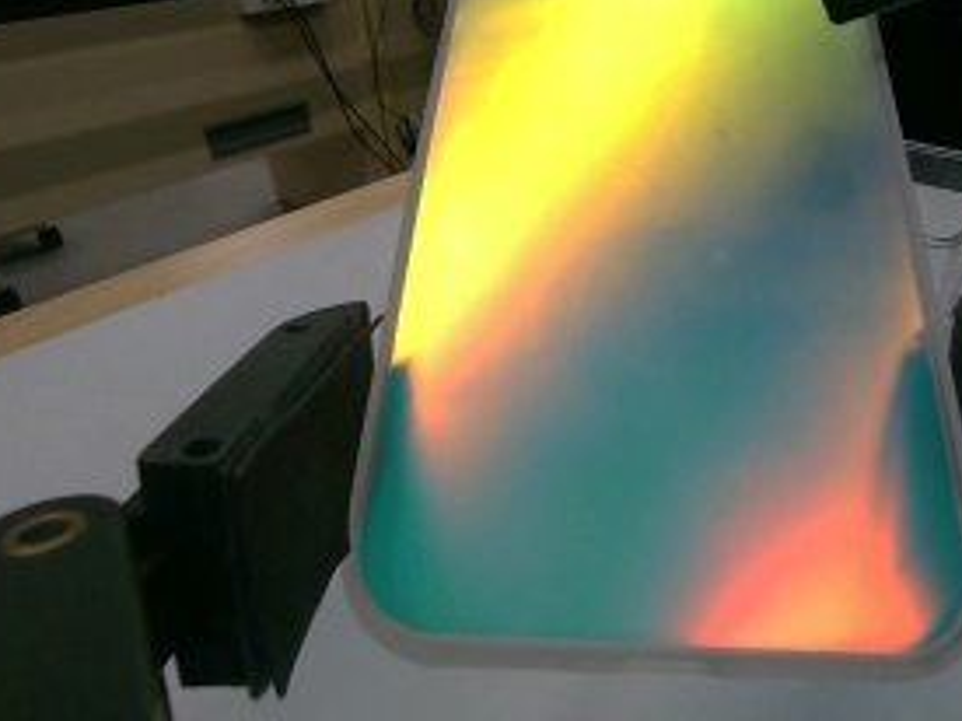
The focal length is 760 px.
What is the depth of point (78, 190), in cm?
129.5
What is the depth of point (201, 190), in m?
2.189
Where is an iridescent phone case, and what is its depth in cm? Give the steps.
Position in the image: (666, 474)
Edges: (404, 273), (918, 273)
Apparent size = 918 - 404 = 514 px
Real size: about 6.2 cm
Distance = focal length * real size / apparent size = 760 * 6.2 / 514 = 9.2 cm
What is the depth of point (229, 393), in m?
0.075
